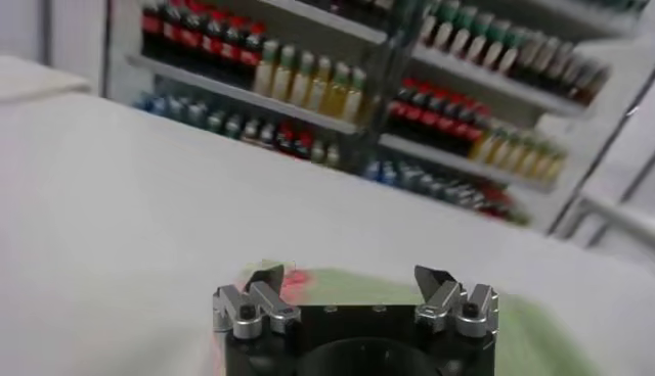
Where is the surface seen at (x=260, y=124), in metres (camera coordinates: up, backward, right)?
(0.292, -1.458, -0.305)

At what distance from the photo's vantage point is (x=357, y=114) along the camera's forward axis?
1.35 m

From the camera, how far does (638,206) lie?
7.016ft

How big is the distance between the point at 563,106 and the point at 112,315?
1673 mm

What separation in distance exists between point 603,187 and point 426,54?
1.81m

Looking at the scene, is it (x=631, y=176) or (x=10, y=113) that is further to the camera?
(x=631, y=176)

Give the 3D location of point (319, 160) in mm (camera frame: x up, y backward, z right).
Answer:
(128, -1410, -46)

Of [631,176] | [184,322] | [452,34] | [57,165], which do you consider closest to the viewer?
[184,322]

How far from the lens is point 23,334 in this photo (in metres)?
0.20

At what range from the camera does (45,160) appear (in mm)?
343

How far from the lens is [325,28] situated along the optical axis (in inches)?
57.30

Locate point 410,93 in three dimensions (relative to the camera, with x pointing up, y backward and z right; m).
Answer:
(0.394, -1.348, 0.322)

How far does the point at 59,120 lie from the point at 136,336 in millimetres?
360

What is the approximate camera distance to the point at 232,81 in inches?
49.26

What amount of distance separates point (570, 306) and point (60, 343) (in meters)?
0.57

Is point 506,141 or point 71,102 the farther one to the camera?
point 506,141

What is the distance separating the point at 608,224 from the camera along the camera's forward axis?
1.21 m

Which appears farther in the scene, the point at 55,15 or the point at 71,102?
the point at 55,15

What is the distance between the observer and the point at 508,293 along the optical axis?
0.44m

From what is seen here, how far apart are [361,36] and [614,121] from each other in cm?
109.4

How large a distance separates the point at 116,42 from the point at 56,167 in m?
1.02

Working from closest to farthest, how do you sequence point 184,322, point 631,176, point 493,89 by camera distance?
point 184,322 → point 493,89 → point 631,176

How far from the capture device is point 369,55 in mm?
1532
